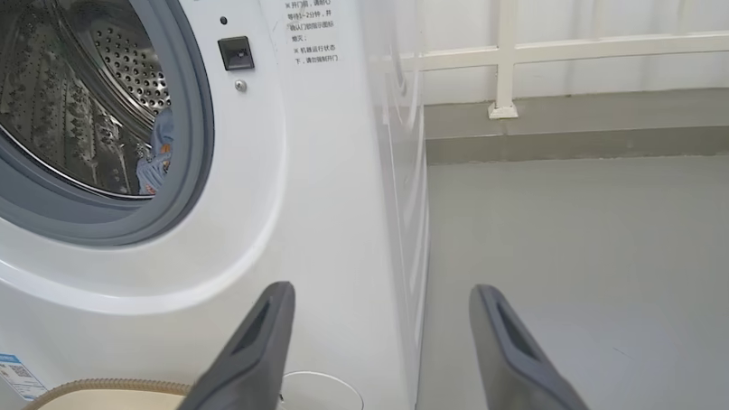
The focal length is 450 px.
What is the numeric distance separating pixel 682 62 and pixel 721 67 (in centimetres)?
10.1

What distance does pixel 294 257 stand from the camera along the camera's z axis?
38.9cm

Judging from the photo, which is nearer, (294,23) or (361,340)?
(294,23)

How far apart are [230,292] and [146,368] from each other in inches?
7.45

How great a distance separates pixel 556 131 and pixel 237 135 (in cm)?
95.4

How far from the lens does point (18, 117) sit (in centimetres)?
55.3

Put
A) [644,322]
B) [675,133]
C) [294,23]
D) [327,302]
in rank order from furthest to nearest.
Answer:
[675,133], [644,322], [327,302], [294,23]

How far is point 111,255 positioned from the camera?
44.5 cm

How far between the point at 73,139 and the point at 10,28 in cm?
15.2

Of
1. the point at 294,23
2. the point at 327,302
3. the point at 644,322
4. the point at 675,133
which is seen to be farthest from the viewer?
the point at 675,133

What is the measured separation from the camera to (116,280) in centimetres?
46.3

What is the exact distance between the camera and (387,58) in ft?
1.16

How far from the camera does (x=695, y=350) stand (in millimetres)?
578

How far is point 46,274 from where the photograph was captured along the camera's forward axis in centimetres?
47.1

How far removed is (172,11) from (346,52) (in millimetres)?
126

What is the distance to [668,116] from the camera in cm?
109.0

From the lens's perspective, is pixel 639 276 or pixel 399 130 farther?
pixel 639 276

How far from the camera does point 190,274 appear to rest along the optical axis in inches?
17.46

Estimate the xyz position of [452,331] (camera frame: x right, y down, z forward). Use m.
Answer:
(0.132, 0.191, 0.661)

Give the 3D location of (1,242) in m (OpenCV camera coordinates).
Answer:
(-0.378, 0.039, 0.455)

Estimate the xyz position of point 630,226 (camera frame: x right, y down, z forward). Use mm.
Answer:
(509, 41, 844)

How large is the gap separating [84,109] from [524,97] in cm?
105.9

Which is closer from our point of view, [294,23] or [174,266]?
[294,23]
